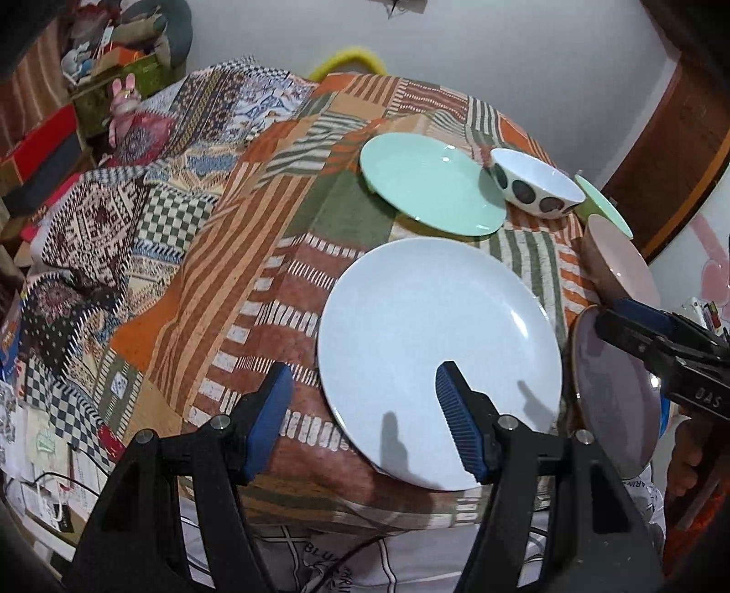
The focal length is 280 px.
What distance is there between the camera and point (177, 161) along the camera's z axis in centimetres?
39.9

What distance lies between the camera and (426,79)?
1.144 meters

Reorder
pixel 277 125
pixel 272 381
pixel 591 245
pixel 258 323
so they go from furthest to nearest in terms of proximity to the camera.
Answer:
pixel 277 125, pixel 591 245, pixel 258 323, pixel 272 381

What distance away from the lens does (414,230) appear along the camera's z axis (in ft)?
0.849

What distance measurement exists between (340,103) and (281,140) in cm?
18.6

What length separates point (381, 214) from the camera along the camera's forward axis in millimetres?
261

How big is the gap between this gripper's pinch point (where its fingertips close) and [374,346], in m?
0.051

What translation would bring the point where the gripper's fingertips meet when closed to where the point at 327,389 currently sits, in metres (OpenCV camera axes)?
(-0.022, 0.020, 0.023)

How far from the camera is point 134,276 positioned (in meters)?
0.321

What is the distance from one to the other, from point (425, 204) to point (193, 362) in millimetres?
263

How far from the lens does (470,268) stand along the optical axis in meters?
0.228

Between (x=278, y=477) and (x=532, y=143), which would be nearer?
(x=278, y=477)

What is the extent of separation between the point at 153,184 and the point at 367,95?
519mm

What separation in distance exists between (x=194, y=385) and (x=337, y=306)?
0.123 metres

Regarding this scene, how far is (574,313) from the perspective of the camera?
9.02 inches

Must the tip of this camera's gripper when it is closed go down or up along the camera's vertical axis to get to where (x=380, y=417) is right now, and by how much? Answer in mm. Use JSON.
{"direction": "down", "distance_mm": 37}

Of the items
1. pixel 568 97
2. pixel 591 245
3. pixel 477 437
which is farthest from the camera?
pixel 568 97

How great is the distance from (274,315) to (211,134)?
2.039 ft

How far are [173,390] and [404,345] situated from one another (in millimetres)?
183

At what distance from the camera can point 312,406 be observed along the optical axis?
157mm

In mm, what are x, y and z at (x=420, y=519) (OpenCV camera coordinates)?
(33, 136, 127)

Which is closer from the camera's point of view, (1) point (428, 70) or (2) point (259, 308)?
(2) point (259, 308)

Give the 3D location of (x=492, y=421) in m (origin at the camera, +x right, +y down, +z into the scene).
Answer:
(0.039, 0.039, 0.073)

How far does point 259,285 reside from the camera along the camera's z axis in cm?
22.5

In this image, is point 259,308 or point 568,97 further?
point 568,97

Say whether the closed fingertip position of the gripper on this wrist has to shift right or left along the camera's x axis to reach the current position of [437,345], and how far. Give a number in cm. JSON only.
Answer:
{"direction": "right", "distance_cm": 5.1}

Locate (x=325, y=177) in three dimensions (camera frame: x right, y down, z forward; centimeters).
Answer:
(-4.4, -13.0, 28.9)
